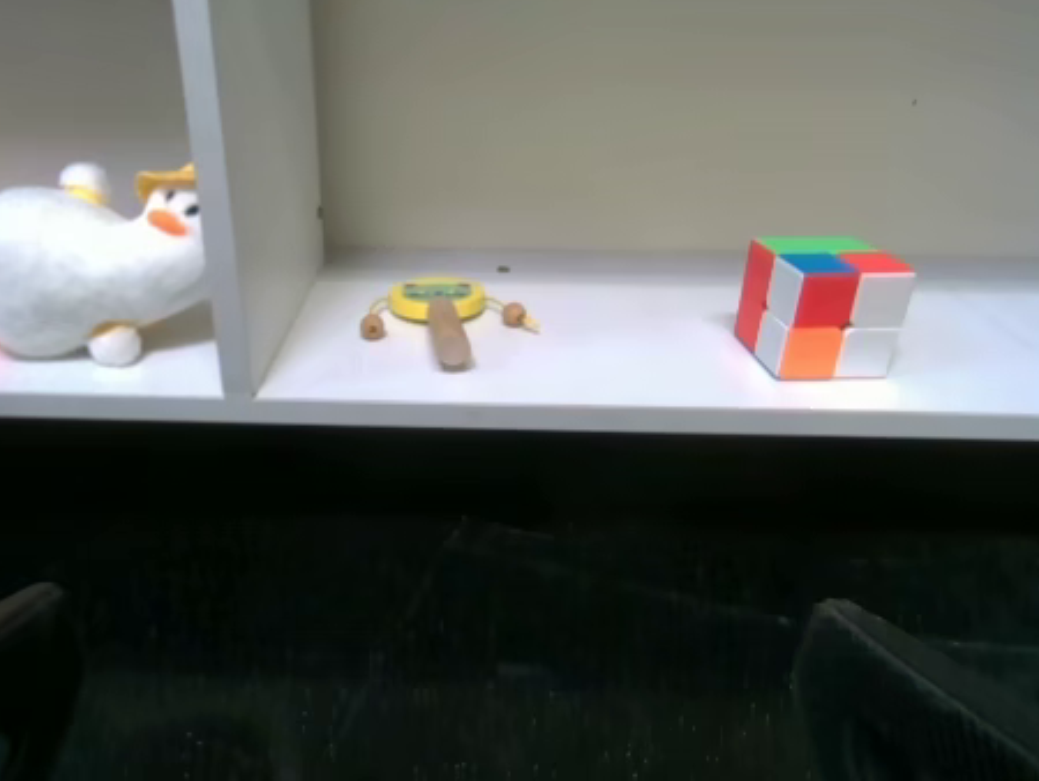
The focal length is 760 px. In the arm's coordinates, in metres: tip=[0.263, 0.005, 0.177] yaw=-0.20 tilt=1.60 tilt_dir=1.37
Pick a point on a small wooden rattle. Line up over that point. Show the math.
Small wooden rattle: at (442, 315)
Where the gripper would land: below the picture
Gap right in the picture ≈ -0.006 m
Gap up in the picture ≈ 0.272 m
Picture right, in the arm's axes = (cos(yaw), sin(yaw)) = (cos(-0.20), sin(-0.20)) = (0.980, -0.199)
Picture up, in the arm's axes = (-sin(yaw), cos(yaw)) = (0.199, 0.980)
Move = gap right × picture right + gap up × picture up = -0.006 × (0.980, -0.199) + 0.272 × (0.199, 0.980) = (0.048, 0.268) m
New position = tip + move = (0.263, 0.005) + (0.048, 0.268) = (0.311, 0.273) m
Distance to move = √(0.048² + 0.268²) = 0.272 m
Lined up already (within 0.02 m)? 0.272 ≥ 0.02, so no
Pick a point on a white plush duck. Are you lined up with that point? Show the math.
White plush duck: at (72, 271)
Where the gripper would land: below the picture
Gap right in the picture ≈ -0.161 m
Gap up in the picture ≈ 0.225 m
Picture right, in the arm's axes = (cos(yaw), sin(yaw)) = (cos(-0.20), sin(-0.20)) = (0.980, -0.199)
Picture up, in the arm's axes = (-sin(yaw), cos(yaw)) = (0.199, 0.980)
Move = gap right × picture right + gap up × picture up = -0.161 × (0.980, -0.199) + 0.225 × (0.199, 0.980) = (-0.113, 0.253) m
New position = tip + move = (0.263, 0.005) + (-0.113, 0.253) = (0.150, 0.258) m
Distance to move = √((-0.113)² + 0.253²) = 0.277 m
Lined up (within 0.02 m)? 0.277 ≥ 0.02, so no
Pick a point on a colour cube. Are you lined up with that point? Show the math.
Colour cube: at (820, 308)
Where the gripper would land: below the picture
Gap right in the picture ≈ 0.152 m
Gap up in the picture ≈ 0.218 m
Picture right, in the arm's axes = (cos(yaw), sin(yaw)) = (cos(-0.20), sin(-0.20)) = (0.980, -0.199)
Picture up, in the arm's axes = (-sin(yaw), cos(yaw)) = (0.199, 0.980)
Move = gap right × picture right + gap up × picture up = 0.152 × (0.980, -0.199) + 0.218 × (0.199, 0.980) = (0.192, 0.183) m
New position = tip + move = (0.263, 0.005) + (0.192, 0.183) = (0.455, 0.188) m
Distance to move = √(0.192² + 0.183²) = 0.265 m
Lined up (within 0.02 m)? 0.265 ≥ 0.02, so no
